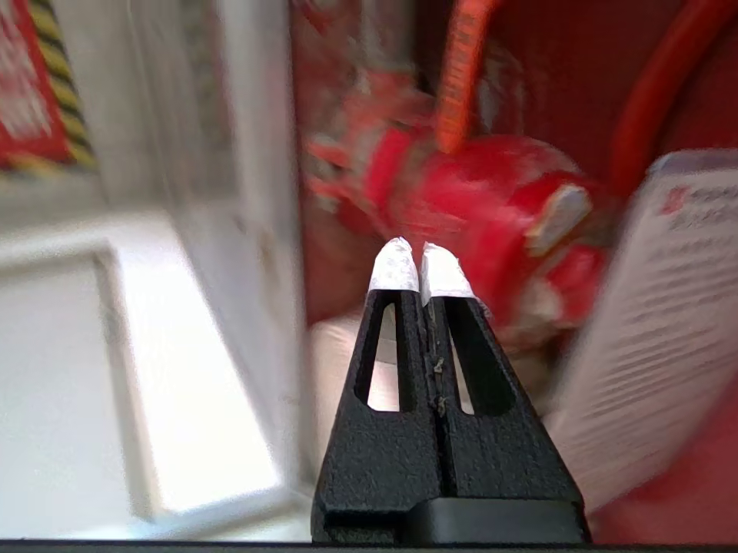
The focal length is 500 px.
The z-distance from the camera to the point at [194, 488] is 0.67 m.
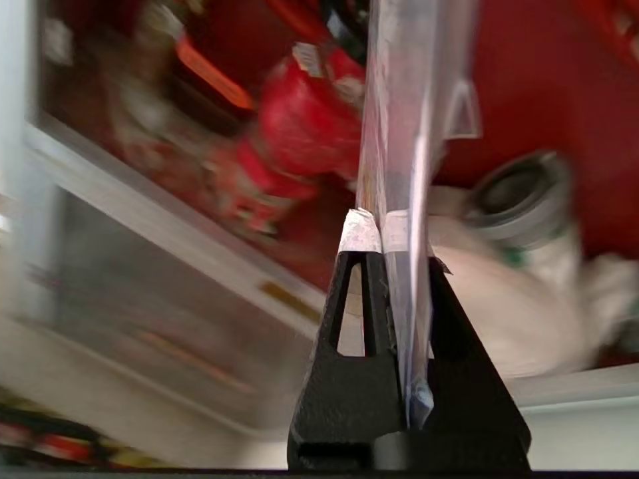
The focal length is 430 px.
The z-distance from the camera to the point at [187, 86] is 0.44 m.
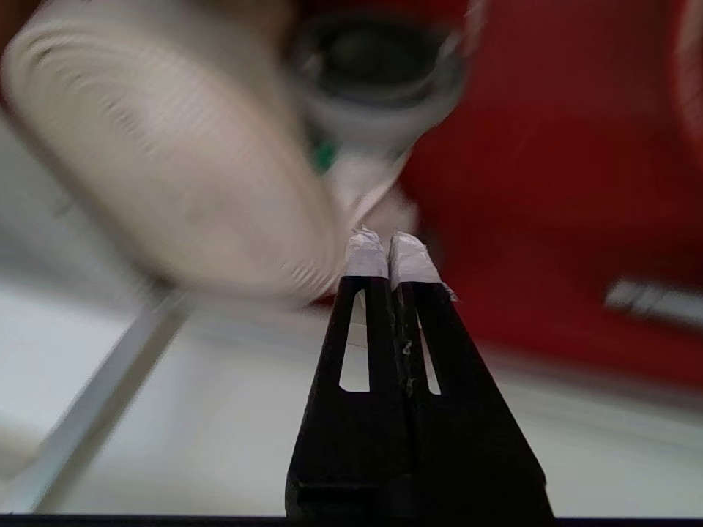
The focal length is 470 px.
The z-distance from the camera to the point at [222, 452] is 0.37 m.
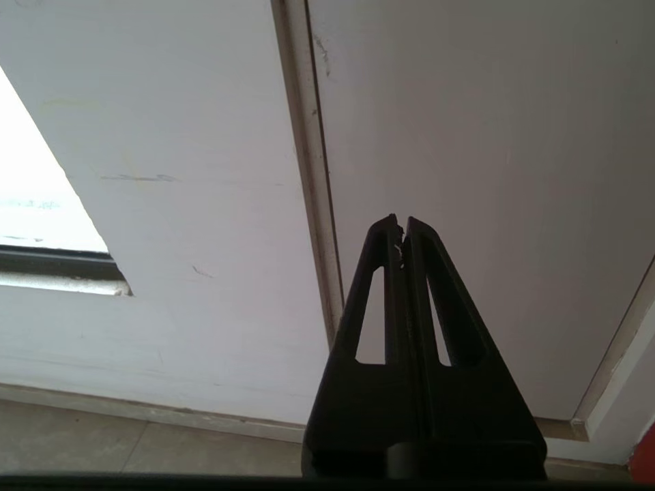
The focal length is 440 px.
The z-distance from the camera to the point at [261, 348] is 0.96 m.
